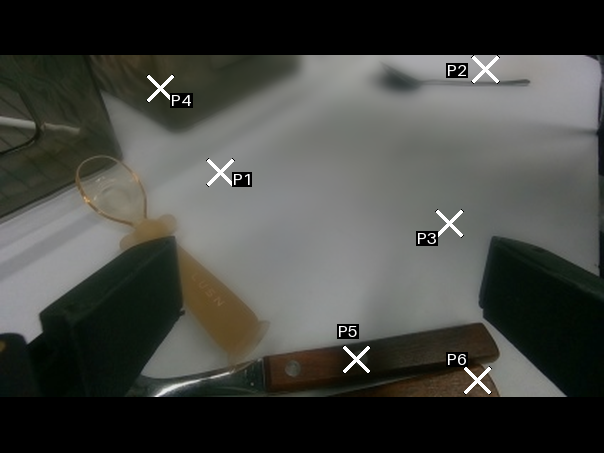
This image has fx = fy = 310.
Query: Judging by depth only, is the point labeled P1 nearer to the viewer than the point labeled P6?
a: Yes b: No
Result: b
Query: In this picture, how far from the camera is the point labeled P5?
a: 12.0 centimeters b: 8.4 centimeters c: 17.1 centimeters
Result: a
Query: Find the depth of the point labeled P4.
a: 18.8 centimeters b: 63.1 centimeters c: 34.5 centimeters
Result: a
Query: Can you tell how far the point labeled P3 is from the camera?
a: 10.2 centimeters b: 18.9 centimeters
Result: b
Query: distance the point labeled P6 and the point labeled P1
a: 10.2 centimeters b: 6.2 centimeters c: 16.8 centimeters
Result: c
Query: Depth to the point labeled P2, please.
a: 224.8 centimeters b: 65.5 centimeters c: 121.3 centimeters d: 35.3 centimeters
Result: d
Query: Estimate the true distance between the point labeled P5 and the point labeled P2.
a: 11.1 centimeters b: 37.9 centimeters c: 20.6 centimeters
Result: b
